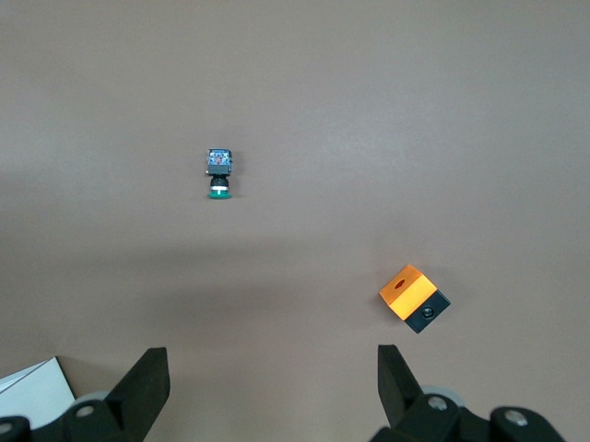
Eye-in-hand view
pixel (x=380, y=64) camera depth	58.1 centimeters.
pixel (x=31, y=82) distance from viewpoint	59.6 centimeters.
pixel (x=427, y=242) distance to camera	61.1 centimeters.
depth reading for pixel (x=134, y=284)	62.9 centimeters.
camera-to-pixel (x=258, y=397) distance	64.8 centimeters.
